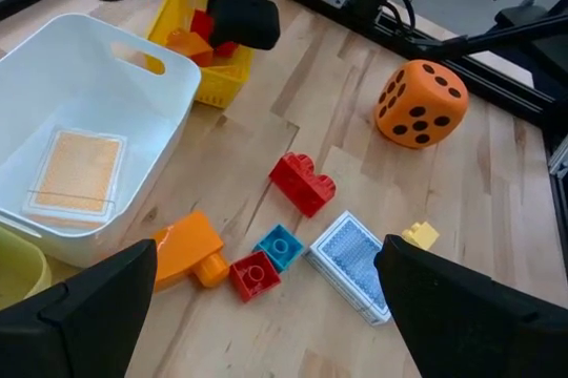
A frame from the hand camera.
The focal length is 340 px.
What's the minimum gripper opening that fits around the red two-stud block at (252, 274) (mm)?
36 mm
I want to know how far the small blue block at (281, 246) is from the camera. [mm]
305 mm
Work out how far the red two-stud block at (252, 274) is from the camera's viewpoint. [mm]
290 mm
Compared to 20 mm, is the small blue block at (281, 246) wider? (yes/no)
yes
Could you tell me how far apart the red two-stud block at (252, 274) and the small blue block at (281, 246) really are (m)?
0.037 m
